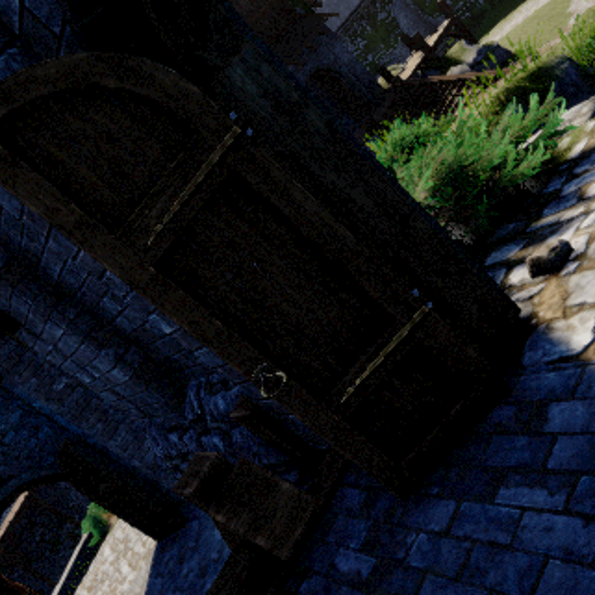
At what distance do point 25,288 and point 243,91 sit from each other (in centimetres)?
361

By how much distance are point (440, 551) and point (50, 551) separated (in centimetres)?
3515

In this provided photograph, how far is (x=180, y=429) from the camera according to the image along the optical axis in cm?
620

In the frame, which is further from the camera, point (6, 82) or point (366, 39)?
point (366, 39)

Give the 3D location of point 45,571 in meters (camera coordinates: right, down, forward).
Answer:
(-13.85, 15.13, 30.41)

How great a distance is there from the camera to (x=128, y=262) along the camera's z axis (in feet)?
8.46

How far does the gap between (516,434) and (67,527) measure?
36761 mm

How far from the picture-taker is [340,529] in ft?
10.8

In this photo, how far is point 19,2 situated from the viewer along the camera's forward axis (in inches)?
107

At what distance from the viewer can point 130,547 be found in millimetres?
15953

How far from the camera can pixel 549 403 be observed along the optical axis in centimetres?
273

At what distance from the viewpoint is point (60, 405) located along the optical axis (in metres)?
11.1

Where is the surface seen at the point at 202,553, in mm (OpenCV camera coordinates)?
(-2027, 5487, 11908)

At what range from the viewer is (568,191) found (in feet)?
14.6

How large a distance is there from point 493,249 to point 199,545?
10.5 meters

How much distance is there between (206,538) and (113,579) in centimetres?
489

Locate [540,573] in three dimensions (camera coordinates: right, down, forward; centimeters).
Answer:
(91, 105, 211)

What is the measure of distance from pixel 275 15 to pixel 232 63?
105ft

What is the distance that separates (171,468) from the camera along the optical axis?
6933mm
